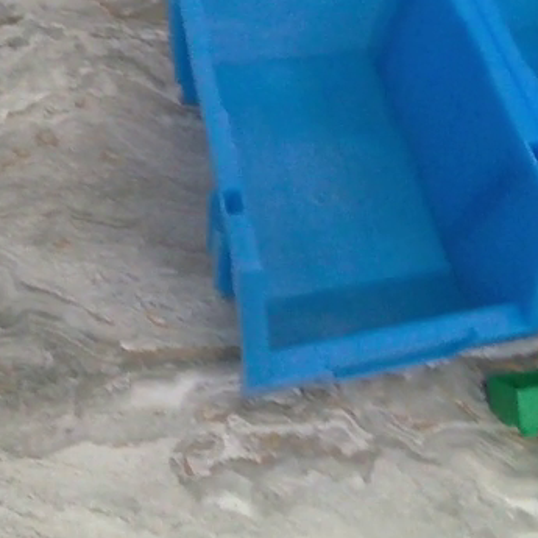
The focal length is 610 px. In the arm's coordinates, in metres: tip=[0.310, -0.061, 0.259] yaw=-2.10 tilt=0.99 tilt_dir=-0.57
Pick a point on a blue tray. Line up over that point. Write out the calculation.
Blue tray: pixel (465, 103)
Where the gripper would land: (221, 505)
Gap right in the picture ≈ 0.125 m
Gap up in the picture ≈ 0.183 m
Picture right, in the arm's axes = (cos(yaw), sin(yaw)) = (cos(-2.10), sin(-2.10)) = (-0.505, -0.863)
Picture up, in the arm's axes = (-sin(yaw), cos(yaw)) = (0.863, -0.505)
Move = gap right · picture right + gap up · picture up = 0.125 · (-0.505, -0.863) + 0.183 · (0.863, -0.505) = (0.095, -0.200) m
New position = tip + move = (0.310, -0.061) + (0.095, -0.200) = (0.405, -0.261) m
Distance to move = √(0.095² + (-0.200)²) = 0.221 m
Already lined up (within 0.02 m)? 0.221 ≥ 0.02, so no
